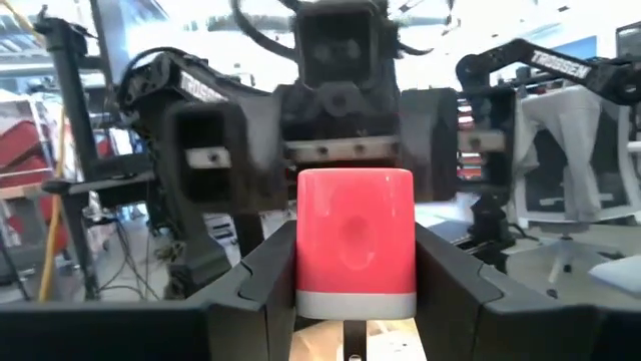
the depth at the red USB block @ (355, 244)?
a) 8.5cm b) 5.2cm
a
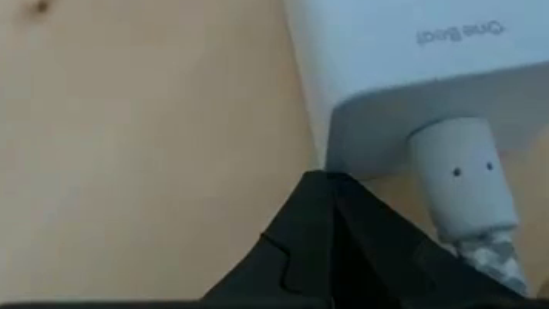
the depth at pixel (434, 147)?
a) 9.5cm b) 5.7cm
a
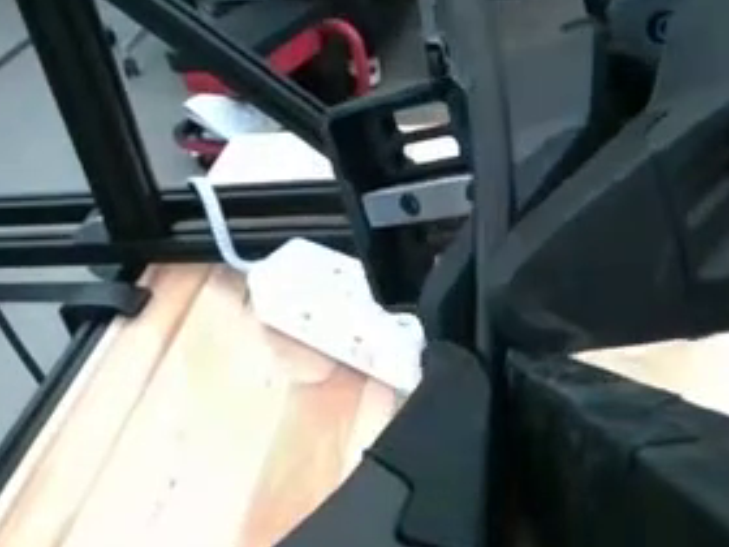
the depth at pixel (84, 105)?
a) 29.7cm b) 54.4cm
b
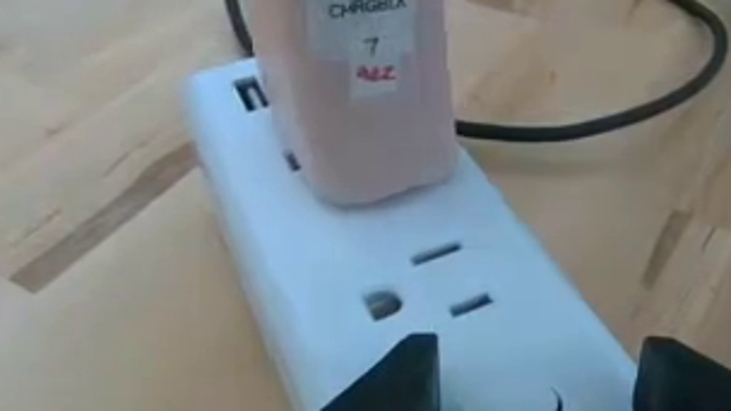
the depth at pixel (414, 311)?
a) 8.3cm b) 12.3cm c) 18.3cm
b
